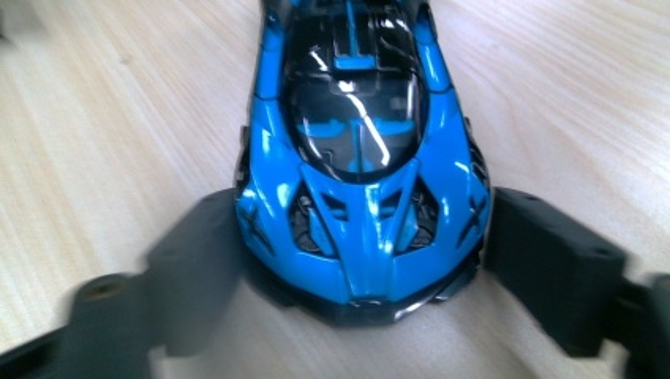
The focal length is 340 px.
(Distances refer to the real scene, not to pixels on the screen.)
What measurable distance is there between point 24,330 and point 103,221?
3.5 cm

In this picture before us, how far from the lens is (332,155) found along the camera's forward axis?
0.081 metres

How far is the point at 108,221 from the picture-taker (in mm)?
111

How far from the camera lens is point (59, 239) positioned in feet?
0.355

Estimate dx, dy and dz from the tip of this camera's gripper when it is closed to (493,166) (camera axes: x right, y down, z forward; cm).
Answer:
(4.7, -1.6, 0.7)

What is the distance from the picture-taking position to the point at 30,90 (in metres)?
0.141

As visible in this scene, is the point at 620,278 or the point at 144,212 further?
the point at 144,212

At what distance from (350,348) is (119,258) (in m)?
0.075

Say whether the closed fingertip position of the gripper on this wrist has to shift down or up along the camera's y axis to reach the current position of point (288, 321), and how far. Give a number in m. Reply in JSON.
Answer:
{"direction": "down", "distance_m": 0.028}

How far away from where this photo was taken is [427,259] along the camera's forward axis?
85 mm

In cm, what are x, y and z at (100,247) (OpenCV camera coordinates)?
(-7.3, 1.8, 10.7)

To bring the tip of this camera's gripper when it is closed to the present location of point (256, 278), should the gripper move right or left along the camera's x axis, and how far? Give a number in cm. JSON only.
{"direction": "left", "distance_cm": 2.8}

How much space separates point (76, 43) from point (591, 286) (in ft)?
0.679

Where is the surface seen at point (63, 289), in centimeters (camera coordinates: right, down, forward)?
(-8.0, 2.9, 10.1)

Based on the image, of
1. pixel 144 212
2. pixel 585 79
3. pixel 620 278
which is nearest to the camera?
pixel 620 278

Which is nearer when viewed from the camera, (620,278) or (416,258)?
(620,278)

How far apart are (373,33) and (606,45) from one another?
0.412 feet

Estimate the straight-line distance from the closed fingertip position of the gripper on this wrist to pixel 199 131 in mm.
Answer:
69

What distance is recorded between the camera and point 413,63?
0.090 metres

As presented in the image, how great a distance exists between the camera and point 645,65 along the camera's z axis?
14.3 cm

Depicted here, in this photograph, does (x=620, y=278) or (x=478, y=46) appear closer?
(x=620, y=278)

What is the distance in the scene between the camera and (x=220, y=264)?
76 millimetres

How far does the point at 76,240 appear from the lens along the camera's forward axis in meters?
0.108

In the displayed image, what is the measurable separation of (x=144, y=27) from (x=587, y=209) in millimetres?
197

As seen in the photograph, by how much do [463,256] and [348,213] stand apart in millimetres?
28

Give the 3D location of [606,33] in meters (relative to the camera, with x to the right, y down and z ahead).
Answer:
(0.123, -0.070, 0.153)

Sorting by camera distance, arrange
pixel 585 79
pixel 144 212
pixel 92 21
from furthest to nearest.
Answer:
pixel 92 21
pixel 585 79
pixel 144 212
